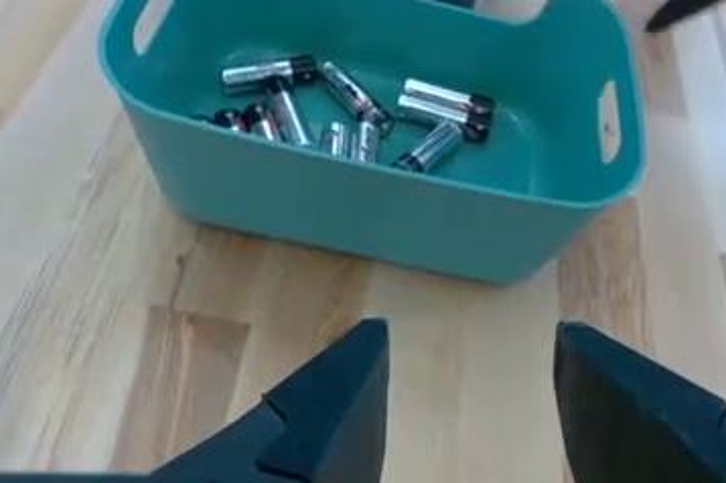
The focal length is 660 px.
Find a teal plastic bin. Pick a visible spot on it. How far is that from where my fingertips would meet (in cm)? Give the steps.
Where the fingertips would meet: pixel (476, 360), depth: about 11.0 cm
Teal plastic bin: pixel (475, 222), depth: about 24.7 cm
Ahead = object depth - fingertip depth = 24.7 - 11.0 = 13.7 cm
Right of the fingertips: about 1.3 cm
Down from the fingertips: about -2.8 cm
Total distance = sqrt(ahead^2 + right^2 + down^2) = sqrt(13.7^2 + 1.3^2 + (-2.8)^2) = 14.0 cm
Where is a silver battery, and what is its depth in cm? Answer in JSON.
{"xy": [349, 92], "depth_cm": 33.1}
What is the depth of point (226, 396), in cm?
24.7
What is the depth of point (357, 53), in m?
0.347
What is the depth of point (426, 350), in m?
0.275
